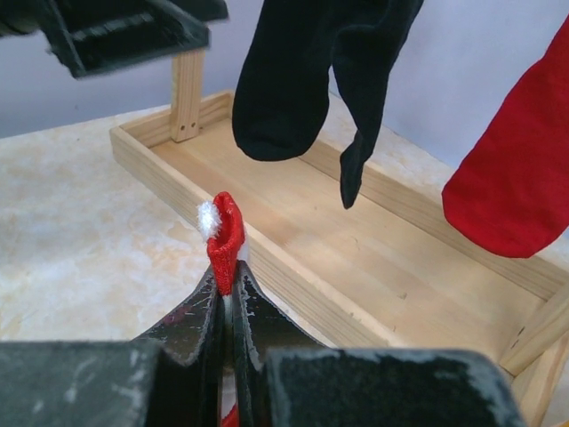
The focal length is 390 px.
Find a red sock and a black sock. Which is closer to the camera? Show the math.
Red sock: pixel (540, 164), depth: about 25.5 cm
Black sock: pixel (281, 102), depth: about 33.5 cm
Comparison: 25.5 < 33.5
Answer: red sock
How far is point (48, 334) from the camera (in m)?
0.37
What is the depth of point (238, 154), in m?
0.61
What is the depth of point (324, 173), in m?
0.58
